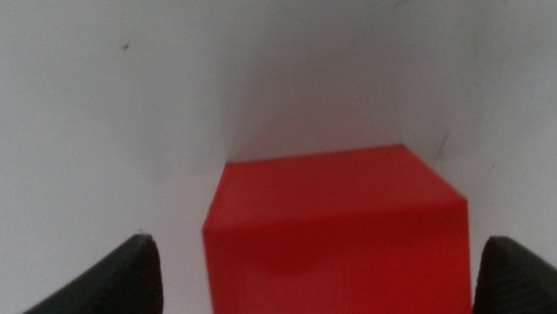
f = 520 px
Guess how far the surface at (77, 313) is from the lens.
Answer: 3.3 inches.
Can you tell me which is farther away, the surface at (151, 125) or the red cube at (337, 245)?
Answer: The surface at (151, 125).
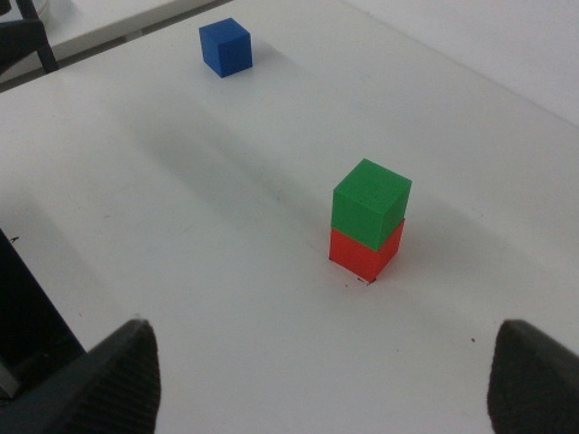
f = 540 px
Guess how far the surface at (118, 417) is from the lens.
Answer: 3.8 inches.
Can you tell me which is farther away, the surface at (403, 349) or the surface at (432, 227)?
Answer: The surface at (432, 227).
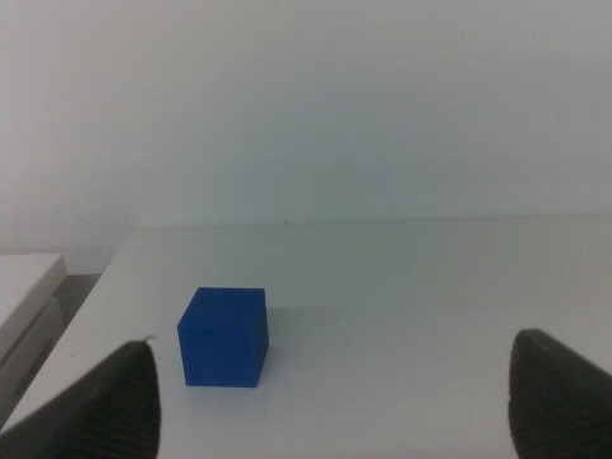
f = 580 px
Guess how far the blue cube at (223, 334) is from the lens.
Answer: 15.2 inches.
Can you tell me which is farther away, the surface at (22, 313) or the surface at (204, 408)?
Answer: The surface at (22, 313).
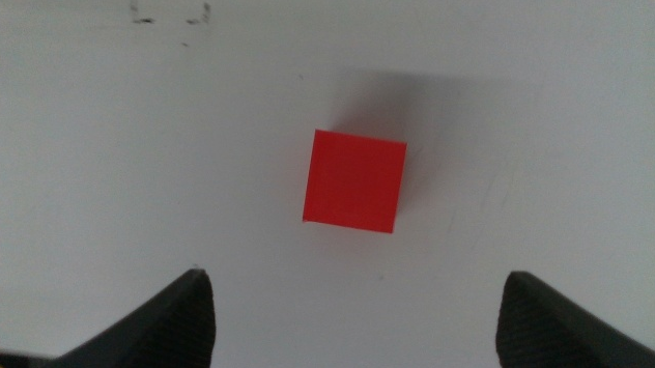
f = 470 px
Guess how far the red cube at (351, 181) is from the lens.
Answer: 9.9 inches.
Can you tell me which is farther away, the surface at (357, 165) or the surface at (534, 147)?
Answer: The surface at (534, 147).
